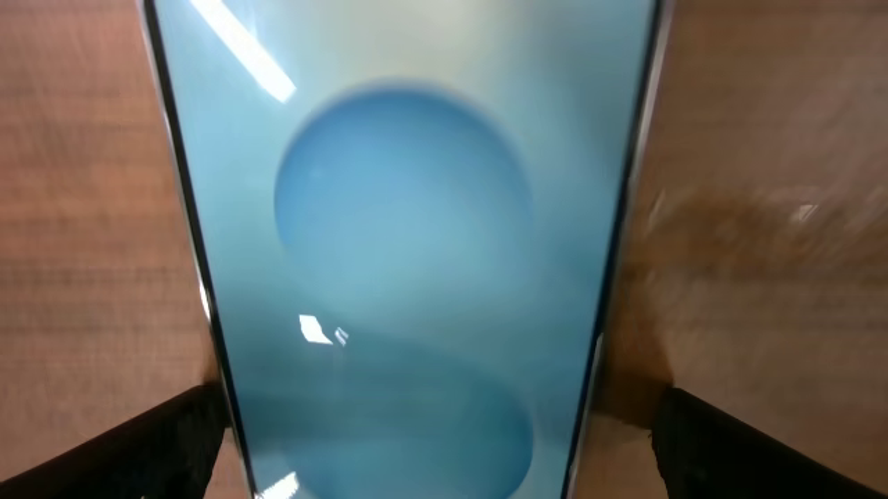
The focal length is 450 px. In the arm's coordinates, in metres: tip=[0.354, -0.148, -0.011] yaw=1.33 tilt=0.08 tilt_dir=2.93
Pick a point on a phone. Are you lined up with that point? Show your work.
Phone: at (408, 132)
Where the gripper would land: (440, 409)
Offset right in the image ≈ -0.005 m
Offset up in the image ≈ 0.058 m
Image right, in the arm's axes = (cos(yaw), sin(yaw)) = (cos(1.33), sin(1.33)) = (0.238, 0.971)
Image up, in the arm's axes = (-sin(yaw), cos(yaw)) = (-0.971, 0.238)
Move = offset right × image right + offset up × image up = -0.005 × (0.238, 0.971) + 0.058 × (-0.971, 0.238) = (-0.058, 0.009) m
New position = tip + move = (0.354, -0.148) + (-0.058, 0.009) = (0.296, -0.139) m
Length of the move = √((-0.058)² + 0.009²) = 0.059 m
Lined up (within 0.02 m)? 0.059 ≥ 0.02, so no
